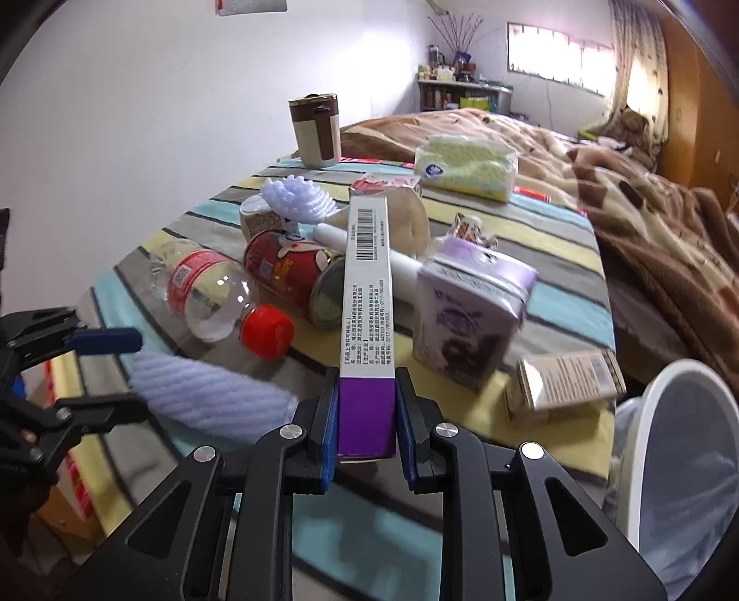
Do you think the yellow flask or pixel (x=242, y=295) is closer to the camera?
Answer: Can't see any yellow flask
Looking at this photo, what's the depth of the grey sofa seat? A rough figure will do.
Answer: Not in this picture
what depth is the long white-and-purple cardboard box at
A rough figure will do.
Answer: 12 cm
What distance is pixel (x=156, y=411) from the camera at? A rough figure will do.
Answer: 13 cm
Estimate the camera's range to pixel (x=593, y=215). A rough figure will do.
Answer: 38 cm
